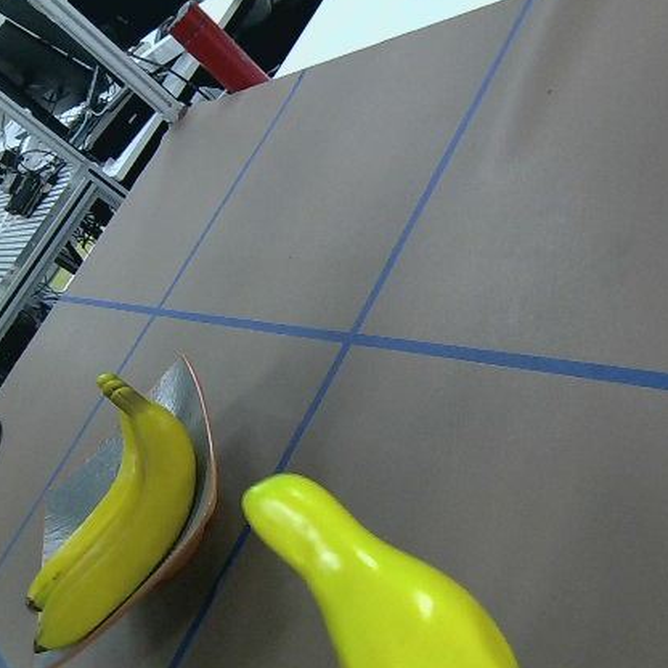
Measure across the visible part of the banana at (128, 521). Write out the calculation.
Actual size ~ 16.8 cm
Edge pixels: (95, 627), (164, 408)
Apparent size = sqrt((164 - 95)**2 + (627 - 408)**2) = 230 px
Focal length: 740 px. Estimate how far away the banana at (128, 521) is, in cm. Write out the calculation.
Distance = focal length * actual size / apparent size = 740 * 16.8 / 230 = 54.1 cm
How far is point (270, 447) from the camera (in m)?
0.613
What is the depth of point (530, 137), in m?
0.598
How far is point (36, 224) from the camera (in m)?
1.802
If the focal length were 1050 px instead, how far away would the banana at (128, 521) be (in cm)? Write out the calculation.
Distance = focal length * actual size / apparent size = 1050 * 16.8 / 230 = 76.7 cm
